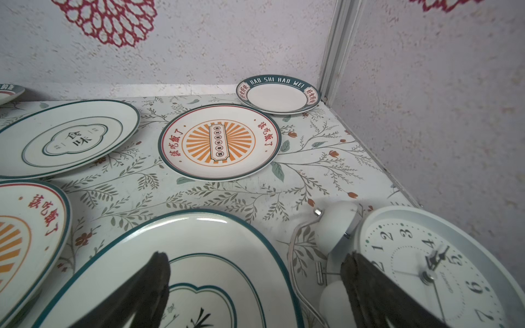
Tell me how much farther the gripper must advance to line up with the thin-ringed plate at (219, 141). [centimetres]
Estimated 21 centimetres.
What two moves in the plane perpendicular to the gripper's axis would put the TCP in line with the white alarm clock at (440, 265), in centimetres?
It's 13 centimetres right and 4 centimetres down in the gripper's frame.
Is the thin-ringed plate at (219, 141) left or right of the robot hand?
The answer is left.
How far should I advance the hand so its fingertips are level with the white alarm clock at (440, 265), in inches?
Approx. 1 inch.
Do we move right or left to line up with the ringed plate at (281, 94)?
Right, as far as I can tell.
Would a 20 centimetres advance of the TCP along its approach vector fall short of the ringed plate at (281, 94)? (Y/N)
Y
